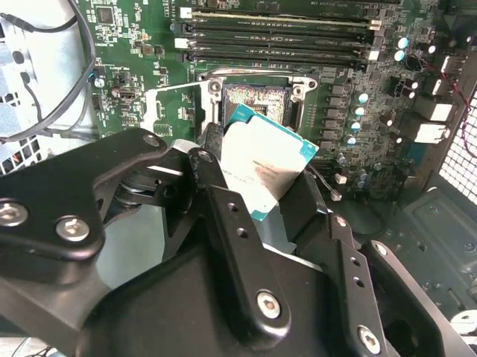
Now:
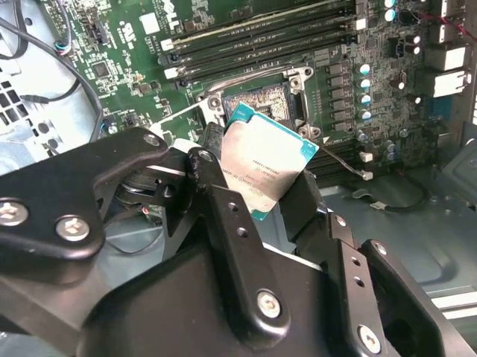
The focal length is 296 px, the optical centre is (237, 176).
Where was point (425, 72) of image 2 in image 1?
[413, 117]
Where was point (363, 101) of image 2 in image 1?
[352, 127]
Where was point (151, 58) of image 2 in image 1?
[163, 21]
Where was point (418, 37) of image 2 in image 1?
[416, 83]
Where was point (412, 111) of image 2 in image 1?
[390, 149]
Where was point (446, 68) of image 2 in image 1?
[432, 118]
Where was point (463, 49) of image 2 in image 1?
[450, 106]
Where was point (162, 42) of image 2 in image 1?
[182, 9]
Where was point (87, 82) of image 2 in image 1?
[86, 23]
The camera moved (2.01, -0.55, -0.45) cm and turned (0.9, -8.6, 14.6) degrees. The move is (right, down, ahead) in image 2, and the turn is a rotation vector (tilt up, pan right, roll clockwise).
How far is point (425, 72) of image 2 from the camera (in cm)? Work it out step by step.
In image 1: (413, 117)
Lens distortion: small
Without the rotation = (413, 117) rotated by (-0.9, 8.6, -14.6) degrees = (455, 63)
Shift in x = 455 − 425 = 30 px
Pixels from centre = 455 − 237 = 218 px
Depth = (focal length × move right − pixels from centre × move ahead) / shift = (296 × 2.01 − 218 × (-0.45)) / 30 = (594.96 − (-98.1)) / 30 = 693.06 / 30 = 23.1 cm
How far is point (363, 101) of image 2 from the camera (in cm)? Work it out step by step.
In image 1: (352, 127)
Lens distortion: small
Without the rotation = (352, 127) rotated by (-0.9, 8.6, -14.6) degrees = (389, 93)
Shift in x = 389 − 363 = 26 px
Pixels from centre = 389 − 237 = 152 px
Depth = (focal length × move right − pixels from centre × move ahead) / shift = (296 × 2.01 − 152 × (-0.45)) / 26 = (594.96 − (-68.4)) / 26 = 663.36 / 26 = 25.5 cm
